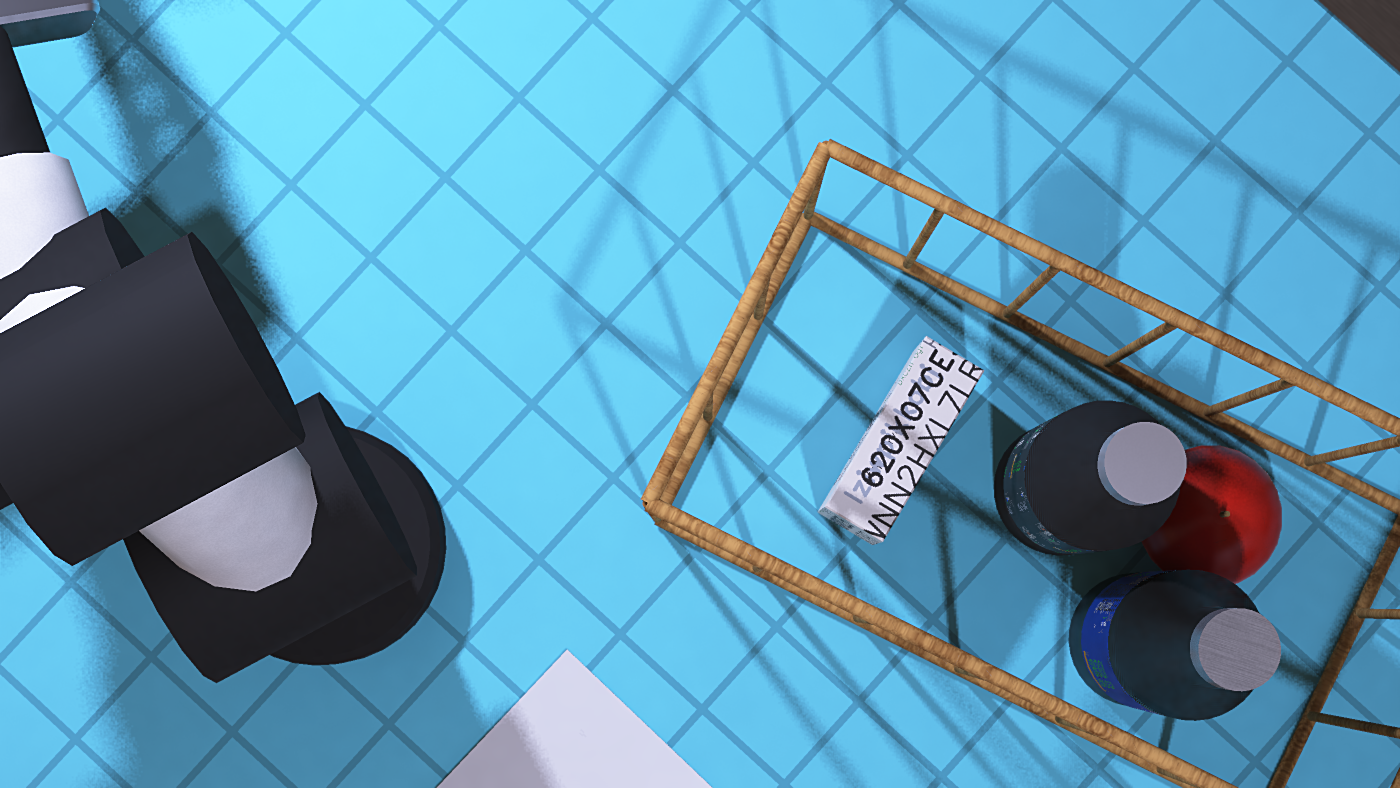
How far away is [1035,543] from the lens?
3.732ft

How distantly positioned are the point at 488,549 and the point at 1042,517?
268 millimetres

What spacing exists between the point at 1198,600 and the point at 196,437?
0.395 metres

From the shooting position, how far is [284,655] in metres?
1.139

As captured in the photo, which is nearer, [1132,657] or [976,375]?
[1132,657]

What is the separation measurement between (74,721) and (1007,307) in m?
0.459

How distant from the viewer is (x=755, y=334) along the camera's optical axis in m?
1.177

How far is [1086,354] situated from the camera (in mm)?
1174

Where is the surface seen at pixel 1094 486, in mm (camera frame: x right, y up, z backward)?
(149, -35, -982)

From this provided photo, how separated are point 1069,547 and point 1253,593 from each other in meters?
0.141

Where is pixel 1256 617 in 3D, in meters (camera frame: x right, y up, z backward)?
(0.202, -0.081, -0.942)

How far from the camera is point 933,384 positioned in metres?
1.108

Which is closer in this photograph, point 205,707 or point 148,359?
point 148,359

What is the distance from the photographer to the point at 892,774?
1167 millimetres

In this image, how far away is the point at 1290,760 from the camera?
1159mm

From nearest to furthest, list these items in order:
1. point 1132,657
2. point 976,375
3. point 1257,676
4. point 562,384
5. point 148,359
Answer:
1. point 148,359
2. point 1257,676
3. point 1132,657
4. point 976,375
5. point 562,384

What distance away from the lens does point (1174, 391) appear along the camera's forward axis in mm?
1173

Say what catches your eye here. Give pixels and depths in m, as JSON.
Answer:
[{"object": "bottle", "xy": [1172, 643], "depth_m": 0.990}]
